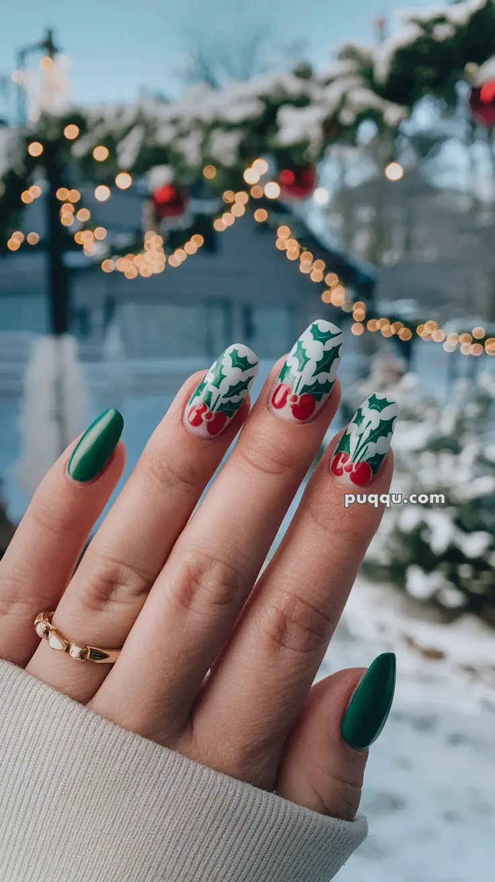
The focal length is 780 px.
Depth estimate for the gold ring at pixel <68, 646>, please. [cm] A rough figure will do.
Maybe 16 centimeters.
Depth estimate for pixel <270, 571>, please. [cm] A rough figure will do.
Maybe 17 centimeters.
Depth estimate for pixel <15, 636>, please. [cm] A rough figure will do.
Maybe 17 centimeters.
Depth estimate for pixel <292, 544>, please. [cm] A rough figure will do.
Maybe 16 centimeters.
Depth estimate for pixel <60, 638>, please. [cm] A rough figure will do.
Maybe 16 centimeters.
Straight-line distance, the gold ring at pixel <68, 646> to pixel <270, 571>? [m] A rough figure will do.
approx 0.04 meters
